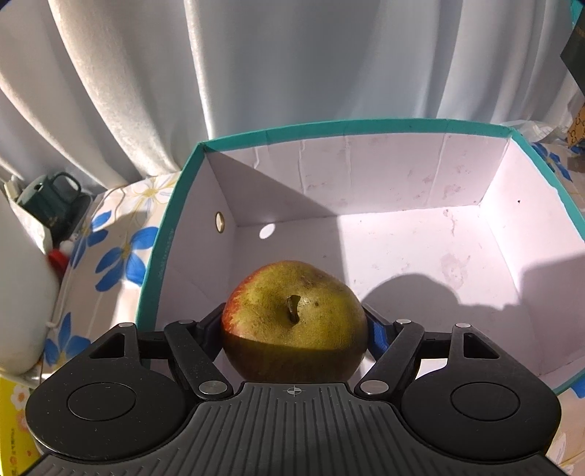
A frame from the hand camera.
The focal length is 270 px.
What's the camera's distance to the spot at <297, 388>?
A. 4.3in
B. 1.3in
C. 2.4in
C
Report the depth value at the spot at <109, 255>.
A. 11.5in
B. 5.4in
A
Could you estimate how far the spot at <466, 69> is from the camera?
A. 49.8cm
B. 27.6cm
B
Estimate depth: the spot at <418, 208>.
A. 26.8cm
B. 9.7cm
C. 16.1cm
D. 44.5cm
A
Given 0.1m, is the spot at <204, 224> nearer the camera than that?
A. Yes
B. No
B
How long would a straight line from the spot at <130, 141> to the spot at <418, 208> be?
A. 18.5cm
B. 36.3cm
B
